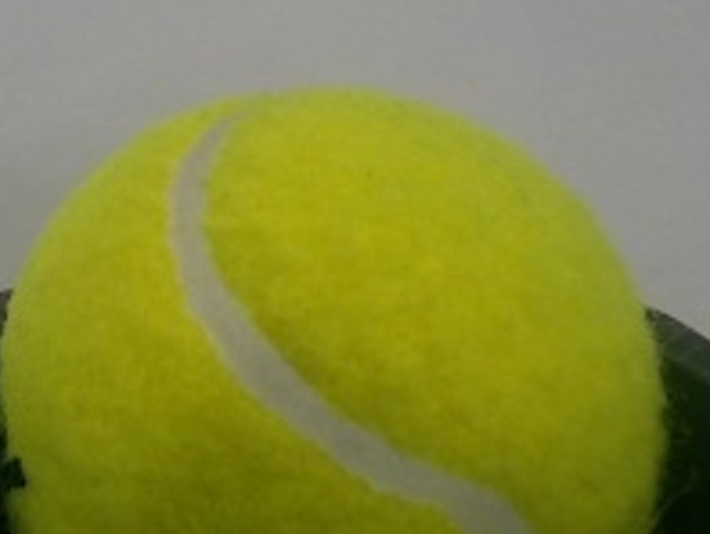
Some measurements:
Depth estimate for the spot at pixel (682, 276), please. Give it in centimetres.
approximately 15.5 cm

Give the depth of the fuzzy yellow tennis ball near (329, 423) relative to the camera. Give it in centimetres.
approximately 5.1 cm

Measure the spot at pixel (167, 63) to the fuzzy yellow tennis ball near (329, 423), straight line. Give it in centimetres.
approximately 10.3 cm

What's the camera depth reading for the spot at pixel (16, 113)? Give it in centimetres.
approximately 12.5 cm

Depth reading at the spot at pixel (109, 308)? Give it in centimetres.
approximately 5.3 cm

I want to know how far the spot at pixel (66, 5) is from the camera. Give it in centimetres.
approximately 13.5 cm

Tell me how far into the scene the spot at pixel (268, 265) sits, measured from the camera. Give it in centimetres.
approximately 5.2 cm

